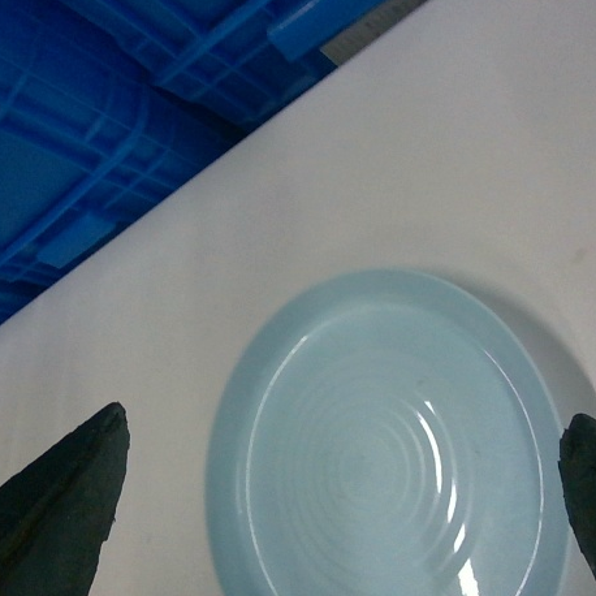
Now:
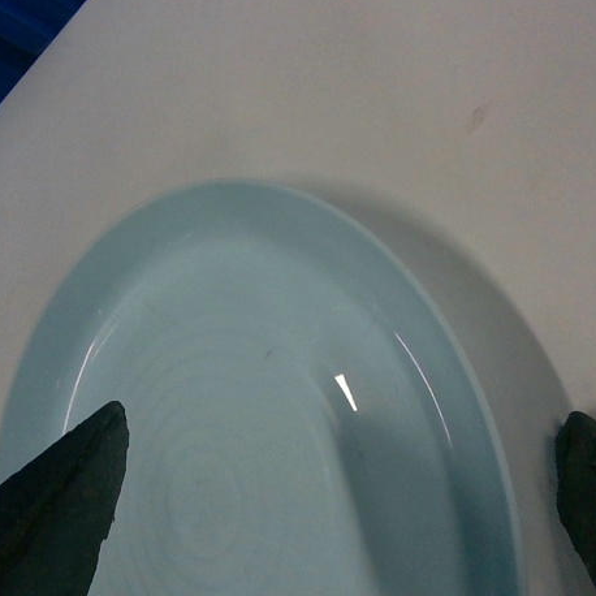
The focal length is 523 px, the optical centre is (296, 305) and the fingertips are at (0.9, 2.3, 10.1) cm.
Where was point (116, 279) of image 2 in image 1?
[312, 316]
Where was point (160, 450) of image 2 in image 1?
[335, 433]
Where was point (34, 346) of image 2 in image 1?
[250, 350]
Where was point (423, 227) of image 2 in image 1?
[535, 319]
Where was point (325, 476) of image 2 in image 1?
[454, 469]
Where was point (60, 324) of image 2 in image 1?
[269, 339]
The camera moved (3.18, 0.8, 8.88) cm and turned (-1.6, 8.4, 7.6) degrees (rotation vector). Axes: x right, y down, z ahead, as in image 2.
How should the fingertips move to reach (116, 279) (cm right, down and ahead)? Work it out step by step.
Match in image 1: (312, 316)
Lens distortion: small
Without the rotation = (312, 316) rotated by (1.6, -8.4, -7.6) degrees = (236, 304)
Disparity in x = 236 - 116 = 120 px
Pixels from centre = 236 - 296 = -60 px
Depth = (focal length * move right - pixels from centre * move ahead) / disparity = (523 * 3.18 - (-60) * 8.88) / 120 = (1663.14 - (-532.8)) / 120 = 2195.94 / 120 = 18.3 cm
Right of the camera = (x - centre x) * depth / focal length = (116 - 296) * 18.3 / 523 = -6.3 cm
Down from the camera = (y - centre y) * depth / focal length = (279 - 305) * 18.3 / 523 = -0.9 cm
Offset = (right, down, depth) - fingertips = (-6.3, -0.9, 18.3) - (0.9, 2.3, 10.1) = (-7.2, -3.2, 8.2) cm
Between the fingers? no
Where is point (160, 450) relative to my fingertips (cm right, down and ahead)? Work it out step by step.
Match in image 1: (335, 433)
Lens distortion: small
Without the rotation = (335, 433) rotated by (1.6, -8.4, -7.6) degrees = (274, 416)
Disparity in x = 274 - 160 = 114 px
Pixels from centre = 274 - 296 = -22 px
Depth = (focal length * move right - pixels from centre * move ahead) / disparity = (523 * 3.18 - (-22) * 8.88) / 114 = (1663.14 - (-195.36)) / 114 = 1858.5 / 114 = 16.3 cm
Right of the camera = (x - centre x) * depth / focal length = (160 - 296) * 16.3 / 523 = -4.2 cm
Down from the camera = (y - centre y) * depth / focal length = (450 - 305) * 16.3 / 523 = 4.5 cm
Offset = (right, down, depth) - fingertips = (-4.2, 4.5, 16.3) - (0.9, 2.3, 10.1) = (-5.1, 2.2, 6.2) cm
Between the fingers? no
